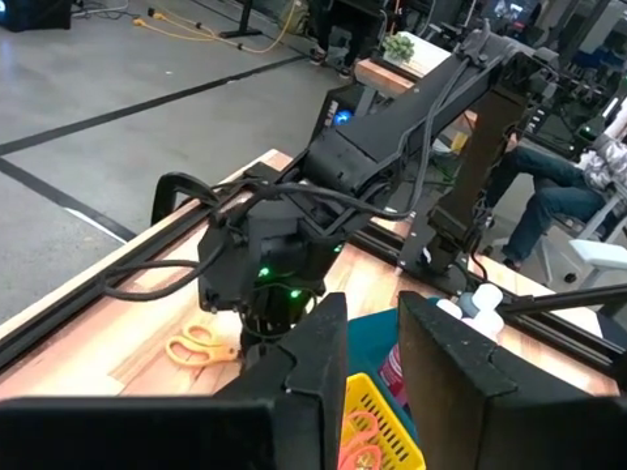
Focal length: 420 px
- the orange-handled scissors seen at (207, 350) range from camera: 481 millimeters
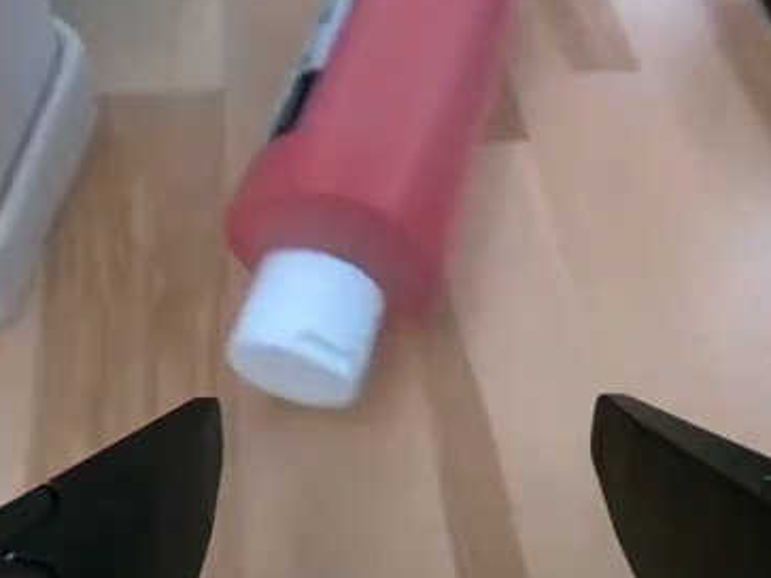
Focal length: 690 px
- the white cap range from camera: 132 millimeters
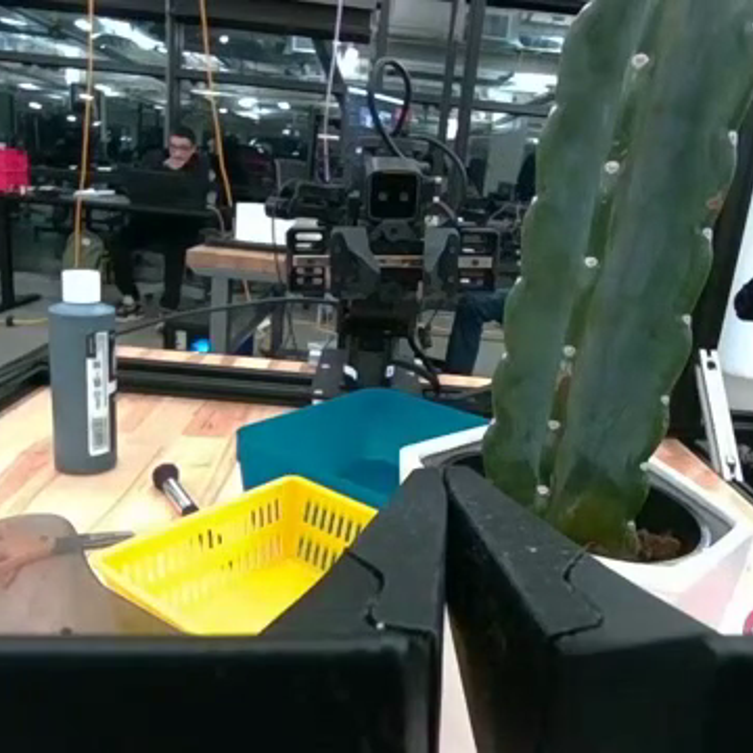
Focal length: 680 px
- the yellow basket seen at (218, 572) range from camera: 410 millimeters
